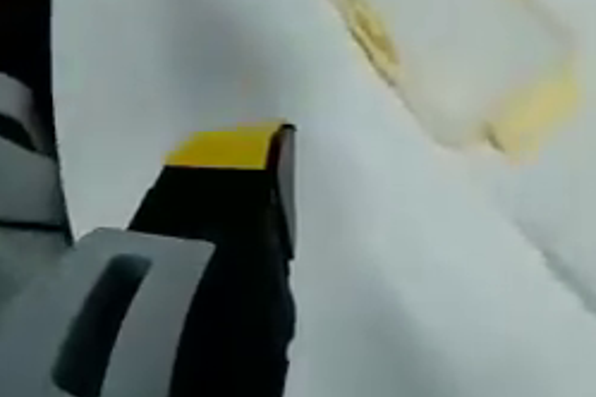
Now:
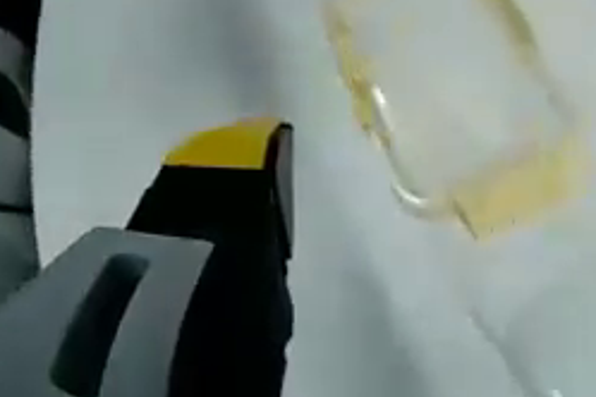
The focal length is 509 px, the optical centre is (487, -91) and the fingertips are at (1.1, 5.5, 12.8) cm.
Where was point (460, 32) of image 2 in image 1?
out of view
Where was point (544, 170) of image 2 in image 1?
[555, 90]
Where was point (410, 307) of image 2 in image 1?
[448, 231]
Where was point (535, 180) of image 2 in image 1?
[548, 99]
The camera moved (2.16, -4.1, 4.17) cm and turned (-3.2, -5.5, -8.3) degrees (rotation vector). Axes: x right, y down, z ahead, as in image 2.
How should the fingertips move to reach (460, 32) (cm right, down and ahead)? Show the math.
Same point in image 1: out of view, so can't triangulate
Estimated depth ~ 30.0 cm
Right of the camera ~ -1.6 cm
Down from the camera ~ 7.4 cm
From the fingertips = (right, down, depth) - fingertips = (-1.6, 7.4, 30.0) - (1.1, 5.5, 12.8) = (-2.7, 1.9, 17.2) cm
If I closed now, would that point be between the fingertips? no
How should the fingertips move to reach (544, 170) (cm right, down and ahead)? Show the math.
Same point in image 1: (555, 90)
Lens distortion: too large to triangulate
Estimated depth ~ 23.6 cm
Right of the camera ~ 3.0 cm
Down from the camera ~ 13.5 cm
From the fingertips = (right, down, depth) - fingertips = (3.0, 13.5, 23.6) - (1.1, 5.5, 12.8) = (1.9, 8.0, 10.8) cm
If I closed now, would that point be between the fingertips? no
